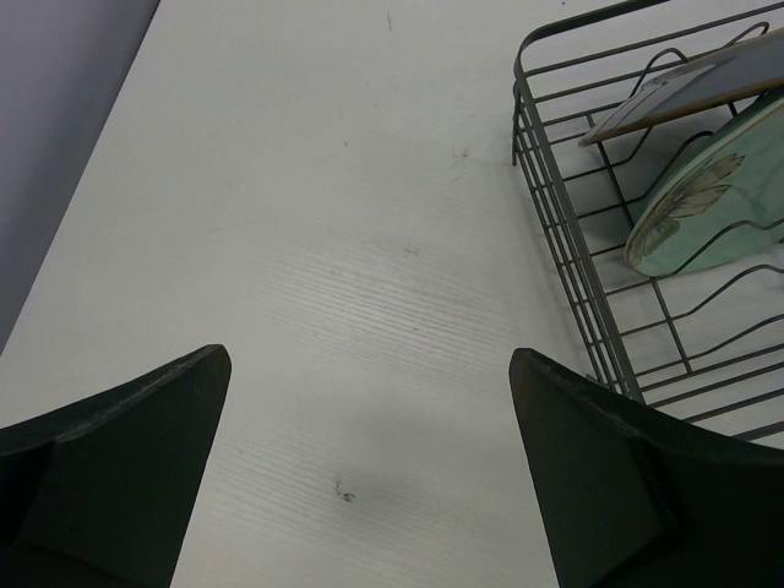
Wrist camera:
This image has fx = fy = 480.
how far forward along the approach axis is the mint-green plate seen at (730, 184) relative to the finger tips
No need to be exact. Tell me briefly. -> Approx. 15 cm.
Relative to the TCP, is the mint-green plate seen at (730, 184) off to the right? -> Yes
